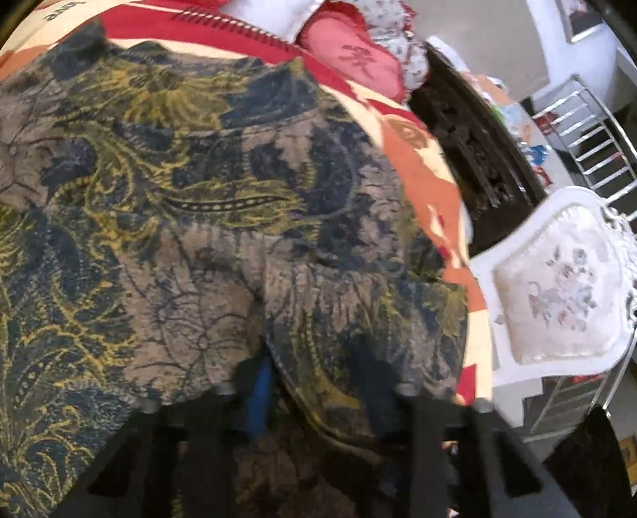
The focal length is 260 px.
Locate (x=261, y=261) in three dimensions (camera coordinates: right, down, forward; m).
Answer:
(-0.027, 0.001, 0.120)

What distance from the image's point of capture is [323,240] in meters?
0.14

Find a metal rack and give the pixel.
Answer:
[606,143]

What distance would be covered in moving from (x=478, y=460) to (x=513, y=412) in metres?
0.78

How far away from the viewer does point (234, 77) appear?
0.370 feet

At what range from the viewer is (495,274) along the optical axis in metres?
0.57

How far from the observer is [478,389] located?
306mm

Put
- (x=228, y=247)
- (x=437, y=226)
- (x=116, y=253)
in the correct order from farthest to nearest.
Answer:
(x=437, y=226)
(x=228, y=247)
(x=116, y=253)

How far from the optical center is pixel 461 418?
0.201ft

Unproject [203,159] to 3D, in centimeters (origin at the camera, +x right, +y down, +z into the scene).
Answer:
(-5.5, -4.9, 10.9)

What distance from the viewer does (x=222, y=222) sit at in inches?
4.43

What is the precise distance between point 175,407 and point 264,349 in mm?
51

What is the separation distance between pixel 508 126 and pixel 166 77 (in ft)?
3.85

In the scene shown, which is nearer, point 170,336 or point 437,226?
point 170,336

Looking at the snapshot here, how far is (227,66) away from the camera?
0.11m

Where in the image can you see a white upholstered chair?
(564, 298)

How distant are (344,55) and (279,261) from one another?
700 mm

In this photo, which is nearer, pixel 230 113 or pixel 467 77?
pixel 230 113

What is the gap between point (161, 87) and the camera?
0.09 metres
